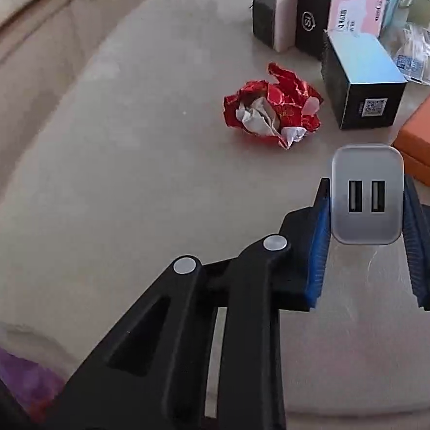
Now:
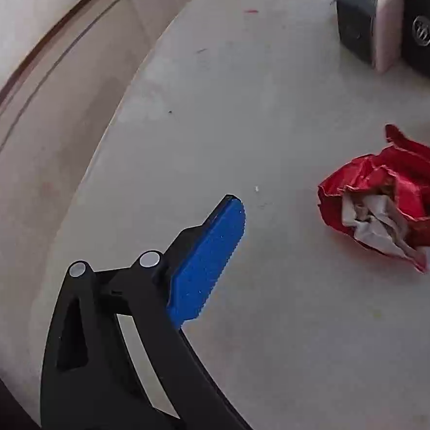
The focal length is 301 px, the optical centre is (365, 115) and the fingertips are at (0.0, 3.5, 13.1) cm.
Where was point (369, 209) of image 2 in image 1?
[252, 106]
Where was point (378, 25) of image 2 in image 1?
[277, 16]
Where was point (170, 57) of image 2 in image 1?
[123, 40]
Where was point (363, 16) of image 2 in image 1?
[268, 10]
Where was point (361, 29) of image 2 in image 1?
[266, 21]
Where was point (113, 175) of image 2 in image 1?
[76, 111]
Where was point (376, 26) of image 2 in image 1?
[275, 17]
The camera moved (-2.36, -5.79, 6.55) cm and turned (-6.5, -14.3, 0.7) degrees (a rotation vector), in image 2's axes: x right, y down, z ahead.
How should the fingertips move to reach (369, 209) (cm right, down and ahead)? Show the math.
Match in image 1: (252, 106)
Lens distortion: small
Corrected for the turn = (252, 106) rotated by (6.5, 14.3, -0.7) degrees = (331, 74)
Disparity in y = 74 - 209 = -135 px
Pixels from centre = 74 - 115 = -41 px
Depth = (focal length · move down - pixels from centre · move ahead) / disparity = (301 · (-5.79) - (-41) · 6.55) / (-135) = (-1742.79 - (-268.55)) / (-135) = -1474.24 / (-135) = 10.9 cm
Right of the camera = (x - centre x) · depth / focal length = (369 - 365) · 10.9 / 301 = 0.1 cm
Down from the camera = (y - centre y) · depth / focal length = (209 - 115) · 10.9 / 301 = 3.4 cm
From the fingertips = (right, down, depth) - fingertips = (0.1, 3.4, 10.9) - (0.0, 3.5, 13.1) = (0.1, -0.1, -2.2) cm
Would closing now pinch that exact spot? yes
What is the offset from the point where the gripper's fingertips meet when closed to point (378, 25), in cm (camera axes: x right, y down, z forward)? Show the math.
Match in image 1: (277, 16)
Lens distortion: too large to triangulate
Depth by eye ≈ 17.2 cm
Right of the camera ≈ 0.8 cm
Down from the camera ≈ -5.3 cm
From the fingertips = (right, down, depth) - fingertips = (0.8, -5.3, 17.2) - (0.0, 3.5, 13.1) = (0.8, -8.8, 4.1) cm
Would closing now pinch that exact spot? no
